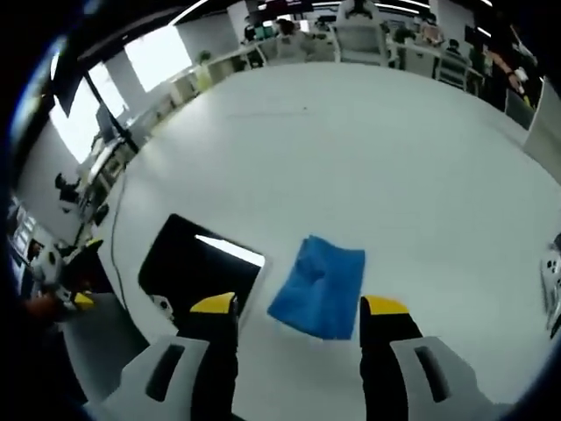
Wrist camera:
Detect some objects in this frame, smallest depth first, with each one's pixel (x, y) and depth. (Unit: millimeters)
- blue cloth: [320, 295]; 180 mm
- black tablet: [187, 263]; 243 mm

